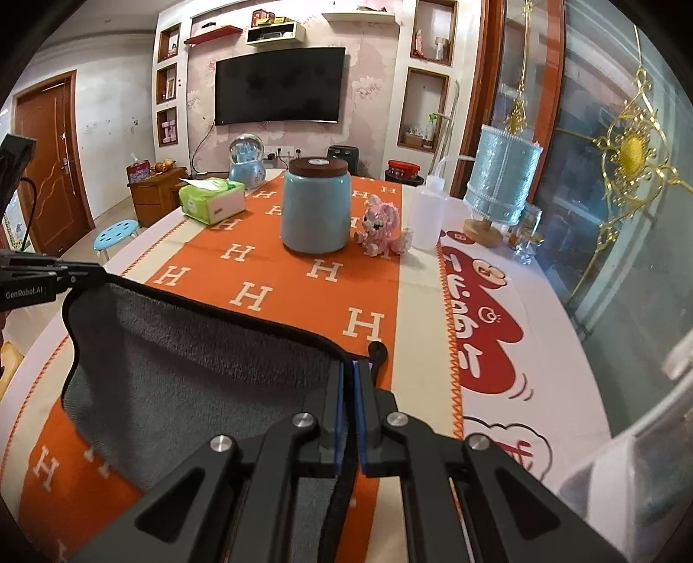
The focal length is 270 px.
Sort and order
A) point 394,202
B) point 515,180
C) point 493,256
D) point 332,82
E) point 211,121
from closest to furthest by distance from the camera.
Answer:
point 515,180 < point 493,256 < point 394,202 < point 332,82 < point 211,121

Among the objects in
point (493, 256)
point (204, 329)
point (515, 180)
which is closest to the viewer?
point (204, 329)

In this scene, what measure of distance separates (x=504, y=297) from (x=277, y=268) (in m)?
0.365

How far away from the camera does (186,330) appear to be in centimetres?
15.3

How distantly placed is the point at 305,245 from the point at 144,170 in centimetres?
243.8

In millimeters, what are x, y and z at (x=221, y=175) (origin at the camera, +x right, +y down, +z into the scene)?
(-1119, -1081, 1972)

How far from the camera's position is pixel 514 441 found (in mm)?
202

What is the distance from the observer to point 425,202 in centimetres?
40.8

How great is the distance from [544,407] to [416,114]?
1.975 meters

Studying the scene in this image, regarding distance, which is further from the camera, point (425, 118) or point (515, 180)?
point (425, 118)

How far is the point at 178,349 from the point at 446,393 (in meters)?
0.245

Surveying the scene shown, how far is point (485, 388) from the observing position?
252 millimetres

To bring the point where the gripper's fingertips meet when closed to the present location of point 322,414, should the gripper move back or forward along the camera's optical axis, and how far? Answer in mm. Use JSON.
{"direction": "back", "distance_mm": 50}

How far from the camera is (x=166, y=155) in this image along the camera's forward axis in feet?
6.221

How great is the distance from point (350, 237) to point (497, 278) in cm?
27.8

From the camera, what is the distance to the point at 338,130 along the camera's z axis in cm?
173.7

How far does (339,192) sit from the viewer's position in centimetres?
35.5

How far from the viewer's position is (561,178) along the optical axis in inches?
17.11

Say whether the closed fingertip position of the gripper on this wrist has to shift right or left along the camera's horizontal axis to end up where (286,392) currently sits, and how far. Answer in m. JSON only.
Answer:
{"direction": "left", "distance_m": 0.036}

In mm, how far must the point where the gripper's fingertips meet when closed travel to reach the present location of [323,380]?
16

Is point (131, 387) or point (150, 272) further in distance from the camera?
point (150, 272)

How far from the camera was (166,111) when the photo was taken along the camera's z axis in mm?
1625

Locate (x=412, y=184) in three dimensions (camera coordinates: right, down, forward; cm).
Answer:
(41.0, -71.7, 153.7)

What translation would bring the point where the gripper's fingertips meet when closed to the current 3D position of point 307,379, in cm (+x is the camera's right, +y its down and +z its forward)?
(-2.3, 0.7, 0.7)

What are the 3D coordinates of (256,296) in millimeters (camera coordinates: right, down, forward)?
(-118, -1, 327)

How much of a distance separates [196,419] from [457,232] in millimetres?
580

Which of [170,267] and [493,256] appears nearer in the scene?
[170,267]
